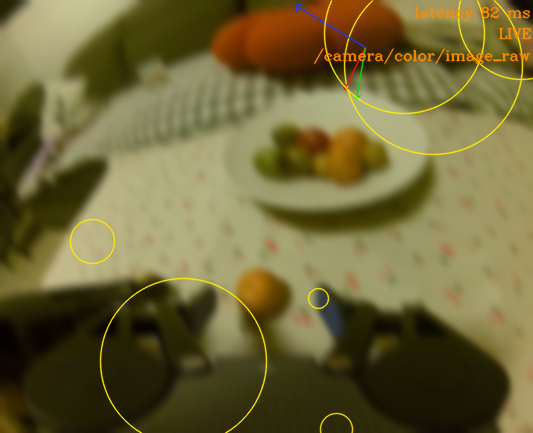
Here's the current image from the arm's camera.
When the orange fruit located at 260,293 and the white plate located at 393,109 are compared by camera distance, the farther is the white plate.
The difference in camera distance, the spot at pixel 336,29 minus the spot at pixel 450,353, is 20.1 cm.
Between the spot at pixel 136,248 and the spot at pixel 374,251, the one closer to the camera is the spot at pixel 374,251.
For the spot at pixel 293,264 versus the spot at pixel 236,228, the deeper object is the spot at pixel 236,228.
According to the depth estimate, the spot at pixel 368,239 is 19.0 cm from the camera.
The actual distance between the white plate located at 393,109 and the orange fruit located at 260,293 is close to 24.3 cm.
